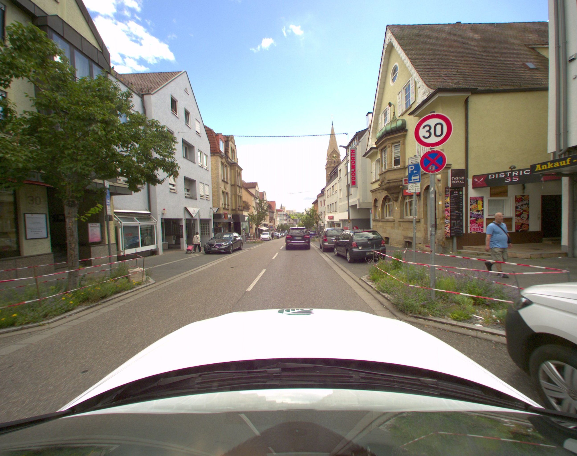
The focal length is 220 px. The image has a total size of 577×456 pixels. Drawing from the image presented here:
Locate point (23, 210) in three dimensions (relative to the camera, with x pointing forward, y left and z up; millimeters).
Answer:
(7229, 9020, 533)

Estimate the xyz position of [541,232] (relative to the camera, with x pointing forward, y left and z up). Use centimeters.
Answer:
(1005, -1161, -25)

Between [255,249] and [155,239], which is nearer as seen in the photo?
[155,239]

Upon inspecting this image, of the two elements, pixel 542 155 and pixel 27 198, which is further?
pixel 542 155

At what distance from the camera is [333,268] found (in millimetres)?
8417

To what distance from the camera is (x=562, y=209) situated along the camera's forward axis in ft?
26.2

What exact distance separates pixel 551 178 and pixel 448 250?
4295mm

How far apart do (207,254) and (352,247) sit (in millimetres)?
9649

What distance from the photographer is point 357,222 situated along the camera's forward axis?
26138 mm

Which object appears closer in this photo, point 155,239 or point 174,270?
point 174,270

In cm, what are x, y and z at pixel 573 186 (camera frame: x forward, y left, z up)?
(762, -993, 139)

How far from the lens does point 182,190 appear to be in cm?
1704

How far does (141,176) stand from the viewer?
6537 mm

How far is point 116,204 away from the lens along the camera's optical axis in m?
11.5

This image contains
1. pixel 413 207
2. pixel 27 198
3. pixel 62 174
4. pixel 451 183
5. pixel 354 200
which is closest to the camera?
pixel 62 174

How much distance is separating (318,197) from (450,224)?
47577 mm

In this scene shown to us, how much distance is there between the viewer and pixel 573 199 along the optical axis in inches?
301

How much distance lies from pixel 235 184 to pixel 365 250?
81.2 ft

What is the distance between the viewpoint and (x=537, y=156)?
10.0m

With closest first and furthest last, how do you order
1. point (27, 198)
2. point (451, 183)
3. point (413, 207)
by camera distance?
point (27, 198)
point (451, 183)
point (413, 207)

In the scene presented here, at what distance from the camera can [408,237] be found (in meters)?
13.2

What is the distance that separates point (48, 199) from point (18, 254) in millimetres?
2080

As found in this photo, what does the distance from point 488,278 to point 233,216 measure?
28806mm
